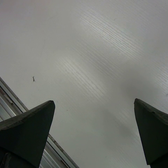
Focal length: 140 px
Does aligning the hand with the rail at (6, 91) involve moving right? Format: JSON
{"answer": false}
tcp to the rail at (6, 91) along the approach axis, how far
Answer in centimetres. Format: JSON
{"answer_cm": 14.2}
